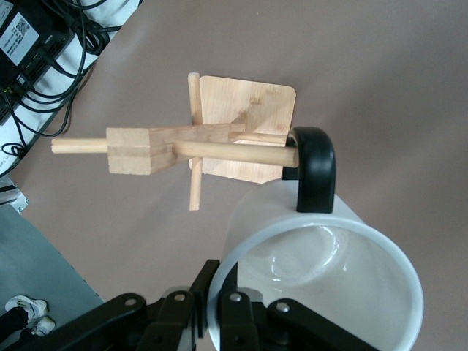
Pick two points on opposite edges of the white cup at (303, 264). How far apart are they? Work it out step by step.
Real size ≈ 8.3 cm
Edges: (221, 264), (412, 265)
Size in the image = √((412 − 221)² + (265 − 264)²) = 191 px
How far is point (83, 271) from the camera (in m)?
0.61
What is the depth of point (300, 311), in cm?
10.8
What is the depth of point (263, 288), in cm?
19.5
